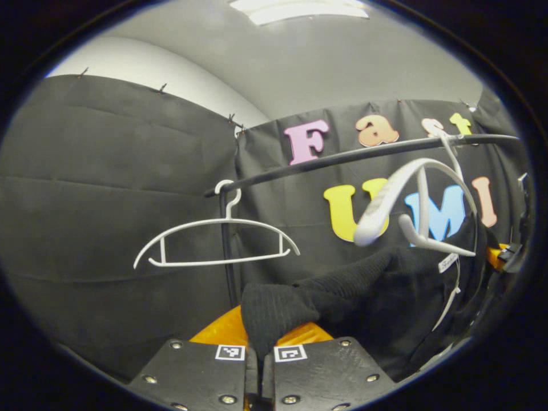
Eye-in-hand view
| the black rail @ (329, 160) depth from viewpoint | 10.6in. |
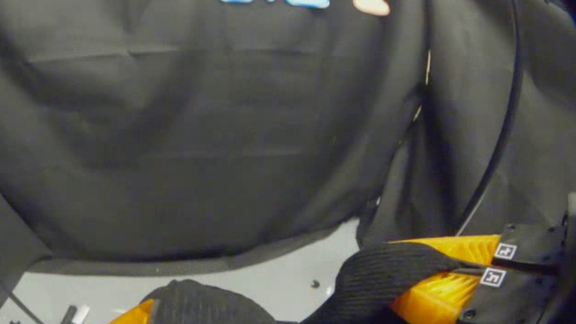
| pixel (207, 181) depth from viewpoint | 35.3in. |
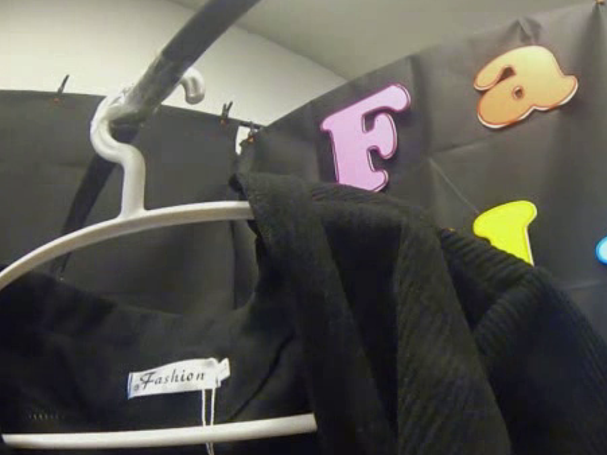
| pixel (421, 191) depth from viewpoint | 34.3in. |
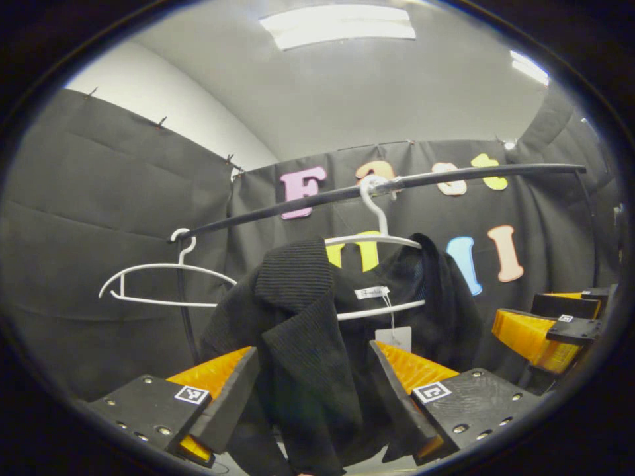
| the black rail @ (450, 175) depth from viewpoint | 9.6in. |
